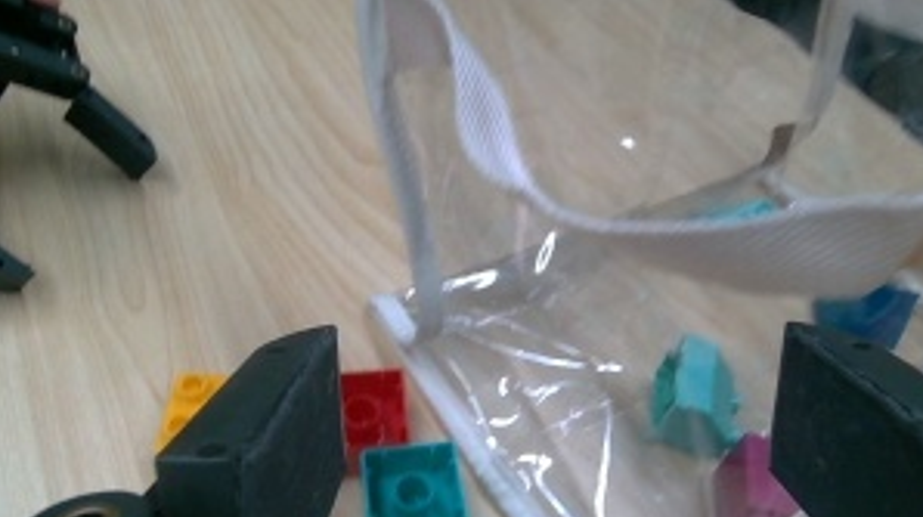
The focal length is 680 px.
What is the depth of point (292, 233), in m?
0.312
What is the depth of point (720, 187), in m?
0.372
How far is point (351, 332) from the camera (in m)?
0.281
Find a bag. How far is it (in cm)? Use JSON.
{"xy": [692, 143], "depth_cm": 39.7}
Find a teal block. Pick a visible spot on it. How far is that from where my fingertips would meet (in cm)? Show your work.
Where the fingertips would meet: at (554, 358), depth ≈ 11.2 cm
Teal block: at (416, 515), depth ≈ 21.5 cm
Forward = object depth − fingertip depth = 21.5 − 11.2 = 10.3 cm
Right of the fingertips ≈ -3.6 cm
Down from the fingertips ≈ 5.6 cm
Straight-line distance = √(forward² + right² + down²) = √(10.3² + (-3.6)² + 5.6²) = 12.3 cm
